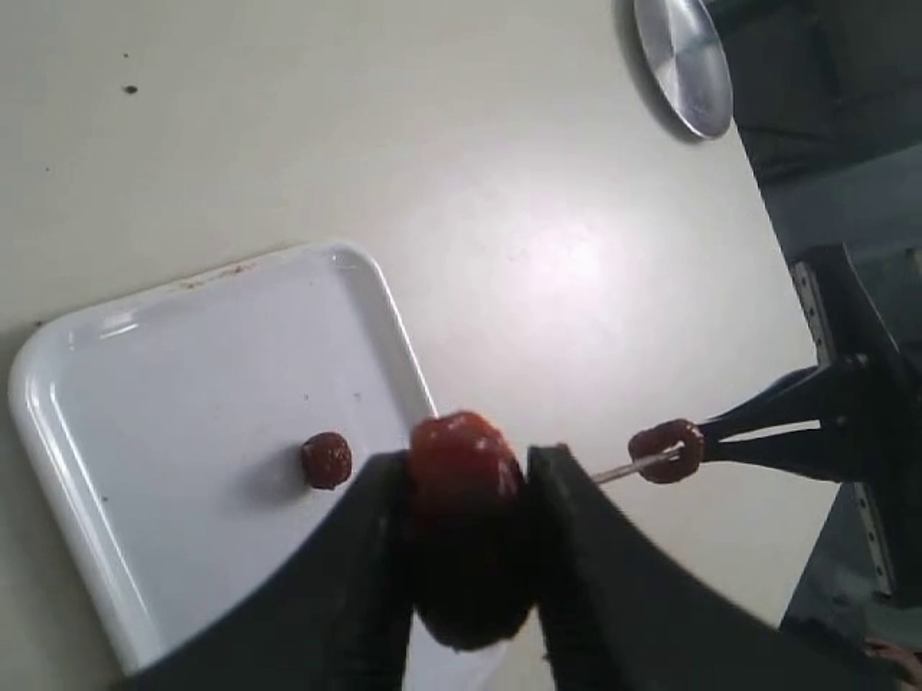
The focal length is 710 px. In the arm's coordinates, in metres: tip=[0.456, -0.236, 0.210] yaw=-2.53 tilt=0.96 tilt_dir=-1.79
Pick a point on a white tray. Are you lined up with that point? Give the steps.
White tray: at (173, 362)
Where the gripper would land, going straight down: (29, 488)
Error right in the picture ≈ 0.050 m
Error up in the picture ≈ 0.054 m
Picture right, in the arm's axes = (cos(yaw), sin(yaw)) = (cos(-2.53), sin(-2.53)) = (-0.819, -0.574)
Picture up, in the arm's axes = (-sin(yaw), cos(yaw)) = (0.574, -0.819)
Move = error right * picture right + error up * picture up = 0.050 * (-0.819, -0.574) + 0.054 * (0.574, -0.819) = (-0.010, -0.073) m
Target = tip + move = (0.456, -0.236) + (-0.010, -0.073) = (0.446, -0.309) m
Length of the move = sqrt((-0.010)^2 + (-0.073)^2) = 0.074 m
Lined up (within 0.02 m)? 0.074 >= 0.02, so no
